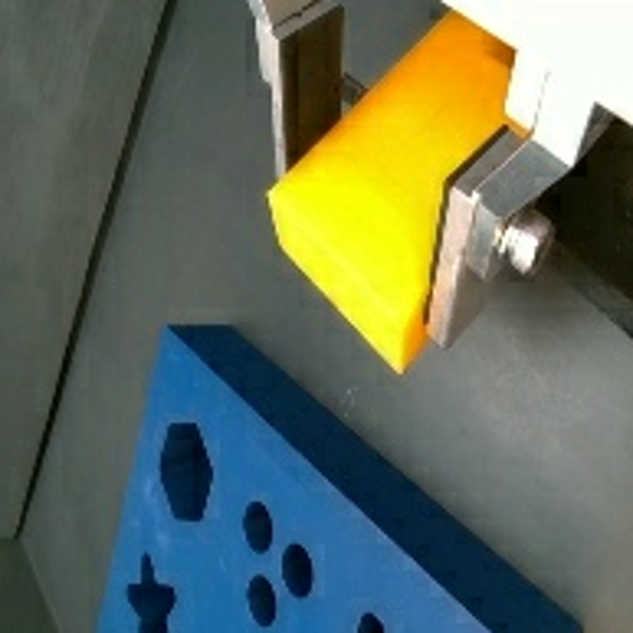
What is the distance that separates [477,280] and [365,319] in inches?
1.38

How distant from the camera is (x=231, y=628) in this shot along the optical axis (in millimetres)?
255

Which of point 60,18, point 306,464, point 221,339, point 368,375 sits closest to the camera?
point 306,464

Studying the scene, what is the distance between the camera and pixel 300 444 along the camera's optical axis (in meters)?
0.24

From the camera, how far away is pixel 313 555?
226 mm

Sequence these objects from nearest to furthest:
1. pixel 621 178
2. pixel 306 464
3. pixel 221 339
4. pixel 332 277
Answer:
pixel 332 277 < pixel 621 178 < pixel 306 464 < pixel 221 339

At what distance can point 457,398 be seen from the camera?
23.9cm

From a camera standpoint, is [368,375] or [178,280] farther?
[178,280]

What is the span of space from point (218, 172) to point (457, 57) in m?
0.19

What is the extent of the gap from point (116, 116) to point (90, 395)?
0.17m

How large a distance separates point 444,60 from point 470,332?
3.80 inches

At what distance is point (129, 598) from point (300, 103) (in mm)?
255

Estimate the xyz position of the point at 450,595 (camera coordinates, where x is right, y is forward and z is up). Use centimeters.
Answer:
(5.1, 18.9, -7.9)

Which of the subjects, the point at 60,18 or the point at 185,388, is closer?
the point at 185,388

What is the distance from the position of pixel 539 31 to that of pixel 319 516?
0.18 meters

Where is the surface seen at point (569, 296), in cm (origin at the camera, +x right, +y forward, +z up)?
(10.6, 21.1, 0.6)

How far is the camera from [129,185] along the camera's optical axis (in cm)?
39.1

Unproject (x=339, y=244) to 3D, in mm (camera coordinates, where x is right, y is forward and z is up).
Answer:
(7, 146, 15)

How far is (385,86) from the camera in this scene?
0.568 ft

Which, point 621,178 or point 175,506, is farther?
point 175,506

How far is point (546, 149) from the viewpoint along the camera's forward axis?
0.10 meters

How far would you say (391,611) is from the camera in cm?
20.2

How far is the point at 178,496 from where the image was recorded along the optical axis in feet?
0.95
